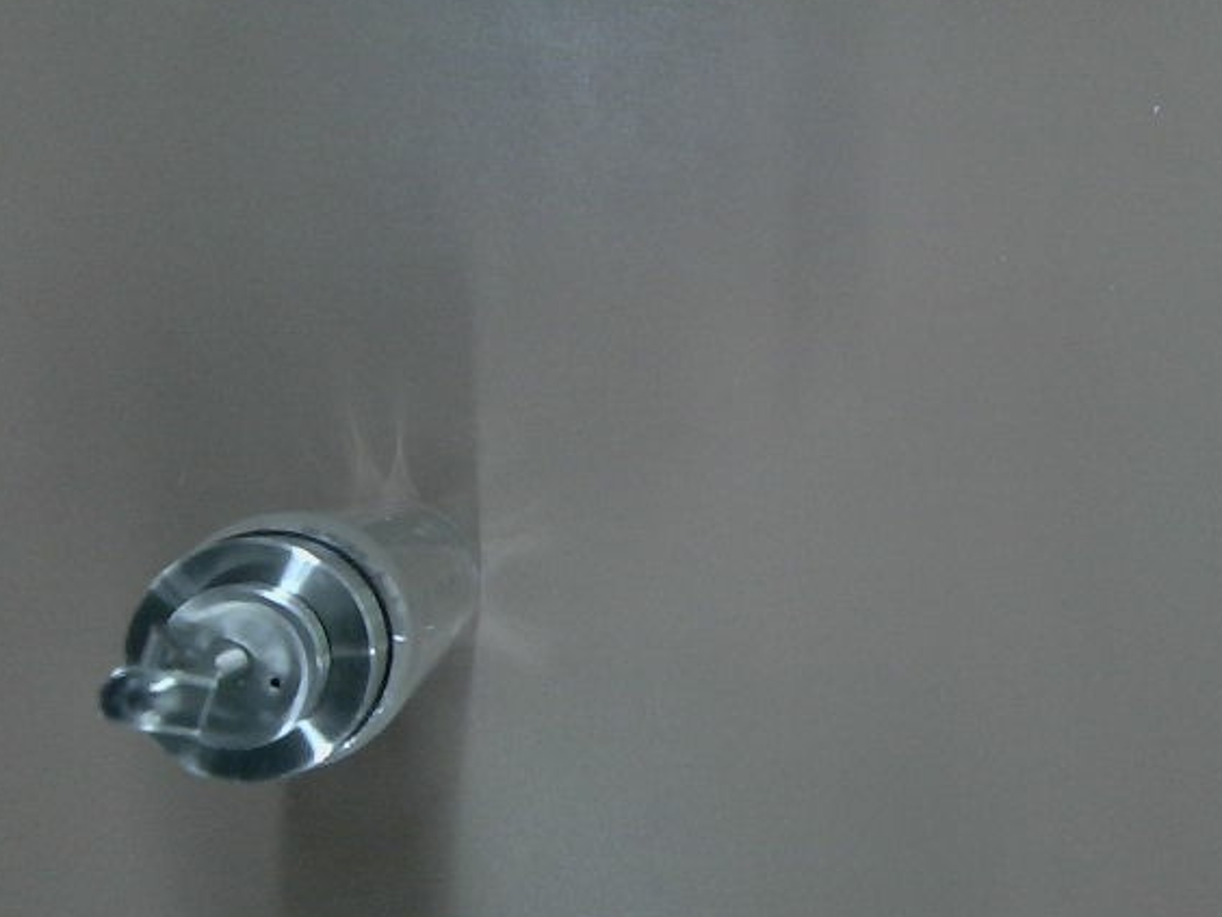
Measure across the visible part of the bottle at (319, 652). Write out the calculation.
True size ≈ 5.7 cm
Endpoints: (193, 549), (394, 713)
Size in the image = sqrt((394 - 193)^2 + (713 - 549)^2) = 259 px
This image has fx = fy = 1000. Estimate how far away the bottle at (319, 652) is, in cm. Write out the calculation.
Depth = focal length * true size / size in the image = 1000 * 5.7 / 259 = 22.0 cm
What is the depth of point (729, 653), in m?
0.39
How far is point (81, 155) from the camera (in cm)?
35.7
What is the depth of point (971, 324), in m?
0.39
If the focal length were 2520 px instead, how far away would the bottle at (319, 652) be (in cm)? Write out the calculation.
Depth = focal length * true size / size in the image = 2520 * 5.7 / 259 = 55.5 cm
